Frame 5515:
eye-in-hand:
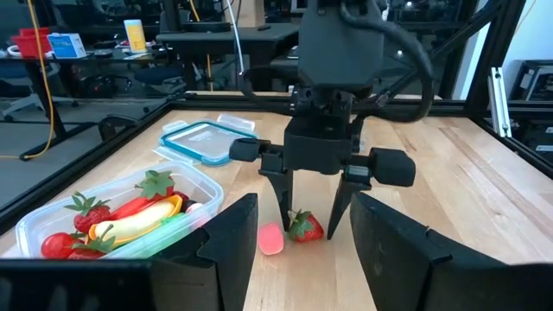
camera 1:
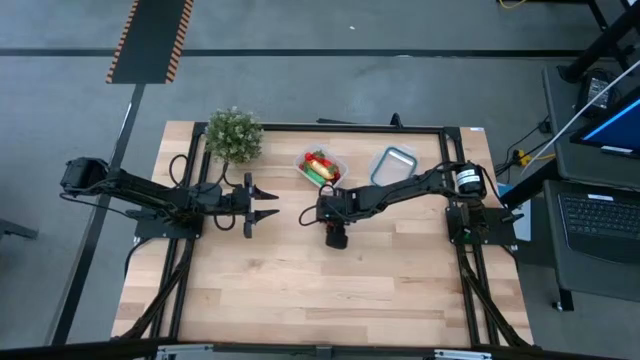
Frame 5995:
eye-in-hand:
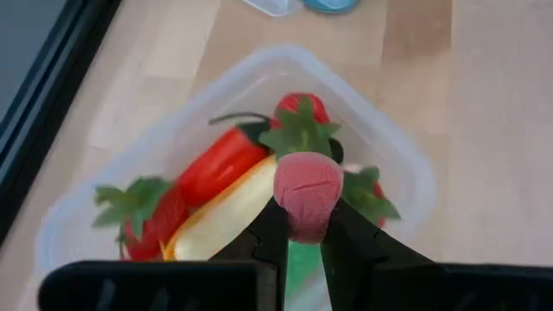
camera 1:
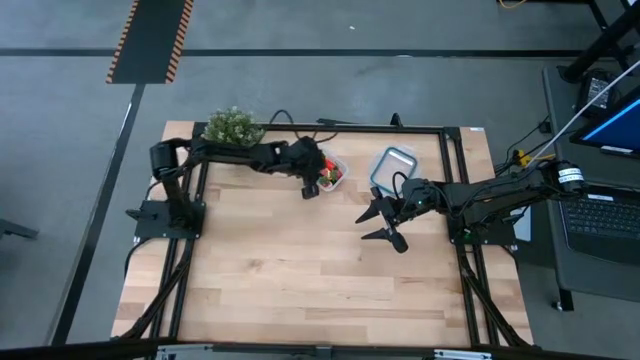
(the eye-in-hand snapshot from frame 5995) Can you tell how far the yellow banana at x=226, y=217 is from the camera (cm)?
14.7 cm.
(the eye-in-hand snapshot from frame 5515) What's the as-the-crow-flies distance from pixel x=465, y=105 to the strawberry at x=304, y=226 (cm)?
55.9 cm.
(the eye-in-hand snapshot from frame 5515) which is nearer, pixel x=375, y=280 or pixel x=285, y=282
Pixel x=375, y=280.
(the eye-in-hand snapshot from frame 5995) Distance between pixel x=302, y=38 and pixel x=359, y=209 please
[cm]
15.7 cm.
